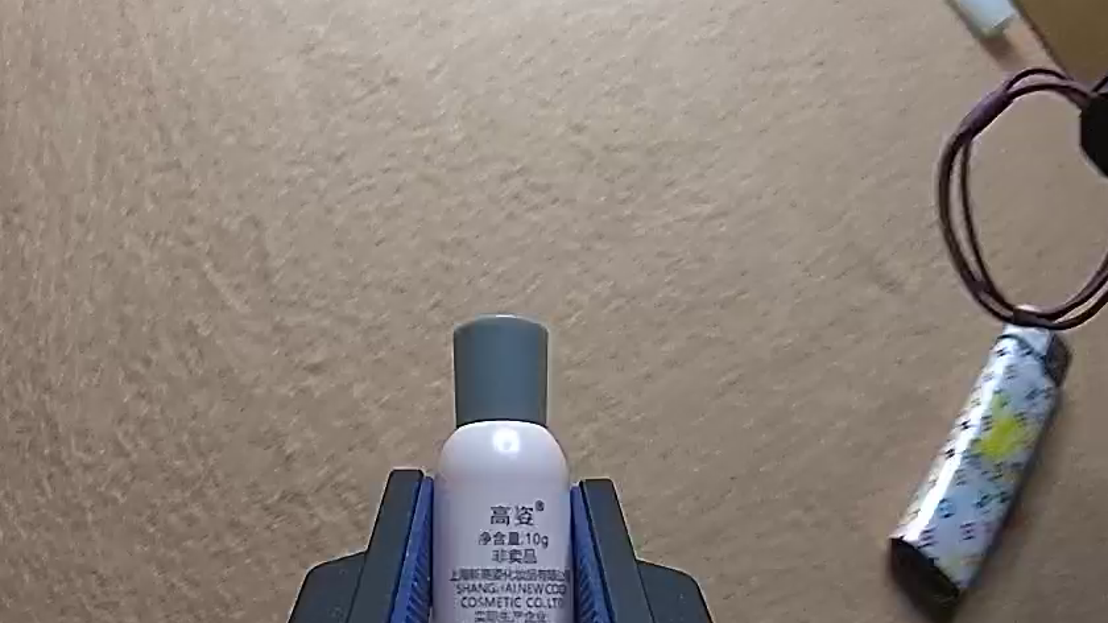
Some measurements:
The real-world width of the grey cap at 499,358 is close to 1.4 cm.
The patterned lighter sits 15.3 cm from the camera.
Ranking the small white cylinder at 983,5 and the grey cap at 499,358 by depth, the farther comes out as the small white cylinder.
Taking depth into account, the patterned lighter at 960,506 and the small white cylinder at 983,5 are 18.5 cm apart.
